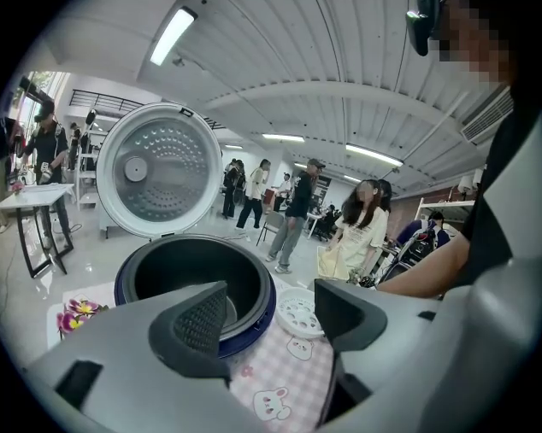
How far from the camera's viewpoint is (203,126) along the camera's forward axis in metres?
0.23

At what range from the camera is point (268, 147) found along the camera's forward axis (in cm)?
456.9

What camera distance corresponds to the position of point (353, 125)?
6.707 feet

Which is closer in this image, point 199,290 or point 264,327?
point 199,290

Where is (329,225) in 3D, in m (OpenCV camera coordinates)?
(1.895, 0.302, 3.990)

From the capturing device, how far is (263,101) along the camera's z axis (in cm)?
221.6

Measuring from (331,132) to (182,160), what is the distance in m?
3.52

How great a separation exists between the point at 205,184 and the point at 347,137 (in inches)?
139.75

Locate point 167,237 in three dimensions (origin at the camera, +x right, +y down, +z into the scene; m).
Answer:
(-0.217, 0.044, 0.227)

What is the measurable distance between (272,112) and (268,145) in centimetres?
196.3

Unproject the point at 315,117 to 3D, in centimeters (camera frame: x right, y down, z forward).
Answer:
(96.0, -212.5, 231.1)

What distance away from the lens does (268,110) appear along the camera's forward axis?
2.54 meters

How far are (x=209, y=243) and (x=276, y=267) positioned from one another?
1.91m

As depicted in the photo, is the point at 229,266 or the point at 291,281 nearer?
the point at 229,266

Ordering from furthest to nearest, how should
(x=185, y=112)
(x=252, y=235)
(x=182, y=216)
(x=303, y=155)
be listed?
1. (x=303, y=155)
2. (x=252, y=235)
3. (x=182, y=216)
4. (x=185, y=112)

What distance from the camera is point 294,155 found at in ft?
16.04

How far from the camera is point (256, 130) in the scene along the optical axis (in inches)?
144.60

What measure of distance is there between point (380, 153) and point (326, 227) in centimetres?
261.8

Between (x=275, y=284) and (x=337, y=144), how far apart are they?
3.92 meters

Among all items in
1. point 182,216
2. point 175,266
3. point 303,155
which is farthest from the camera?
point 303,155

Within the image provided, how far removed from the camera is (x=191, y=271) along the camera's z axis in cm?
26.8

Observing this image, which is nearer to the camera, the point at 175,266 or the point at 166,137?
the point at 166,137

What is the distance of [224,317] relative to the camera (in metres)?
0.08
